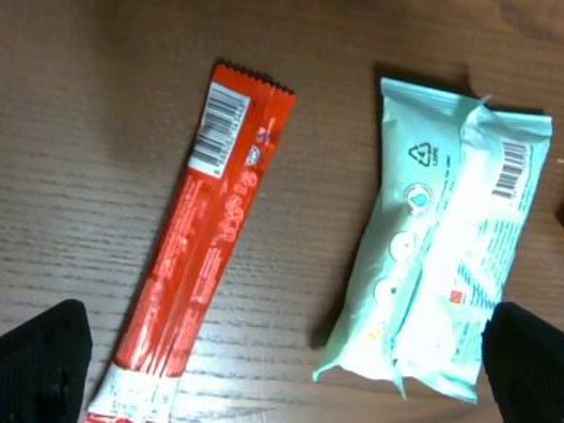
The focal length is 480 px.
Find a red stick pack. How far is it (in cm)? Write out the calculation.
Pixel: (248, 104)
Endpoints: (159, 244), (223, 268)
Size in pixels = √((223 − 159)² + (268 − 244)²) = 68 px
Actual size ≈ 2.7 cm
Distance from the camera = focal length × actual size / size in pixels = 480 × 2.7 / 68 = 19.1 cm
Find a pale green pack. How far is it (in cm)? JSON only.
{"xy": [465, 152], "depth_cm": 18.5}
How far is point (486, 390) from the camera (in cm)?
23.8
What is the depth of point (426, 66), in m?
0.201
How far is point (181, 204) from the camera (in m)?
0.181
